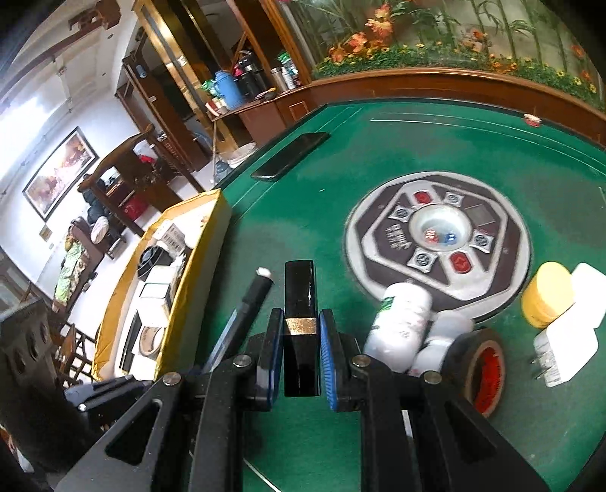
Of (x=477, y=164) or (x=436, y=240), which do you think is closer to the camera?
(x=436, y=240)

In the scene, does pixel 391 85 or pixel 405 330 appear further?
pixel 391 85

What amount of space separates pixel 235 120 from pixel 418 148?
197.4 cm

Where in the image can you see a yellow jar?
(546, 296)

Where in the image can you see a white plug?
(564,351)

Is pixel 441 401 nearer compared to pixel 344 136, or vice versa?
pixel 441 401

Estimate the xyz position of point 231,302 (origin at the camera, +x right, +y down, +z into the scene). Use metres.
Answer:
(-0.075, 0.050, 0.235)

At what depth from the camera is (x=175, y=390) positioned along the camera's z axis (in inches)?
2.35

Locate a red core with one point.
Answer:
[484,365]

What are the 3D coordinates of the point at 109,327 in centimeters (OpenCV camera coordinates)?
(-28.9, 10.9, 24.7)

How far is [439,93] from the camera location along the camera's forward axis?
0.752 m

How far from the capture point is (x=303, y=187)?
0.322 metres

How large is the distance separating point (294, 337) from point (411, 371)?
0.072 meters

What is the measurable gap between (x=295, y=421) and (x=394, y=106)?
1.924 feet

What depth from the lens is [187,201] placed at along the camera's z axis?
0.337 metres

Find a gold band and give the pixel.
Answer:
(301, 326)

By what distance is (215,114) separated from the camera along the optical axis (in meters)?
1.625

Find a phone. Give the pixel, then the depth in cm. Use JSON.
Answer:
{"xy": [290, 154], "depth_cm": 39.5}

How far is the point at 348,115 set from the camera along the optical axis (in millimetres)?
461

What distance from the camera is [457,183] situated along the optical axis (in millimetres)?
215

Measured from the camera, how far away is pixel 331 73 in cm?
103.9

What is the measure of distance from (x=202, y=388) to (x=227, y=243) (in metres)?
0.256
